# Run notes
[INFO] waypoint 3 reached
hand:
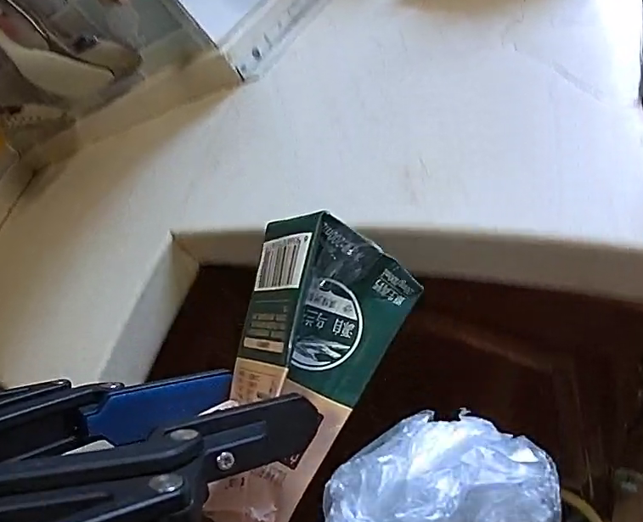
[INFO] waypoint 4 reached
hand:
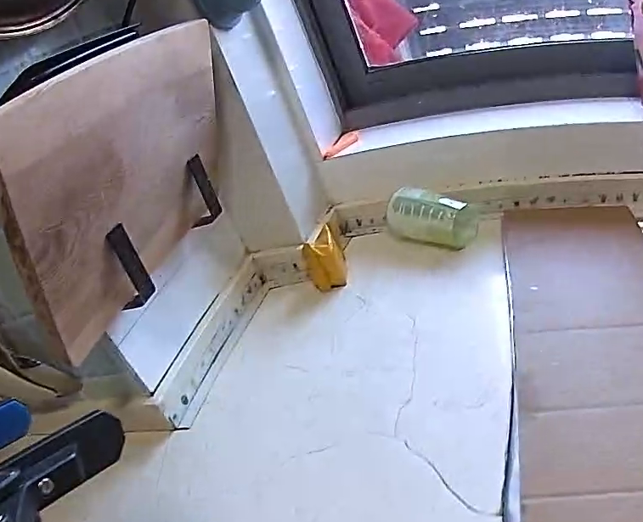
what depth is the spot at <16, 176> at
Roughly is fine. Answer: 316 mm
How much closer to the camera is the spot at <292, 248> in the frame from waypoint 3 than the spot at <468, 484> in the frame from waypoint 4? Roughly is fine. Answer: 170 mm
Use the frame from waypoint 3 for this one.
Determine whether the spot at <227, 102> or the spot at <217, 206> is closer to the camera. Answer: The spot at <217, 206>
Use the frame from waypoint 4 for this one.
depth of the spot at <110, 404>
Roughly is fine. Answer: 540 mm
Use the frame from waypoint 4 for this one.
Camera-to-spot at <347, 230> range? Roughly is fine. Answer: 763 mm
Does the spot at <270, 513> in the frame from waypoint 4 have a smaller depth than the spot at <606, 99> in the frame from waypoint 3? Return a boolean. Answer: False
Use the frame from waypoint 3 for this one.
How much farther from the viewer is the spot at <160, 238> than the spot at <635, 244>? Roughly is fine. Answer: 194 mm
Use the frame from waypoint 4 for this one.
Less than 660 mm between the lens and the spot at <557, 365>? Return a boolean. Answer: True
